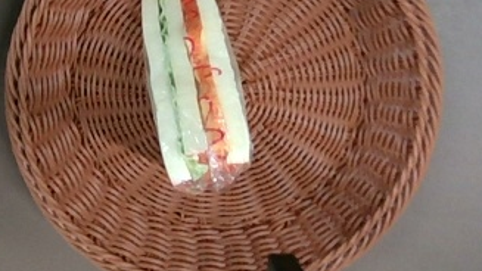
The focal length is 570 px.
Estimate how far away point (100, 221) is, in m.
0.419
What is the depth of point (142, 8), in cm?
38.9
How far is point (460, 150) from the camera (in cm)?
44.0
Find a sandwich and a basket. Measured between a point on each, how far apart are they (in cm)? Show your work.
Sandwich: at (193, 80), depth ≈ 34.3 cm
Basket: at (350, 33), depth ≈ 41.4 cm
Gap in the image plane ≈ 12.0 cm
Depth gap = 41.4 − 34.3 = 7.1 cm
Distance = √(gap in the image plane² + depth gap²) = √(12.0² + 7.1²) = 13.9 cm
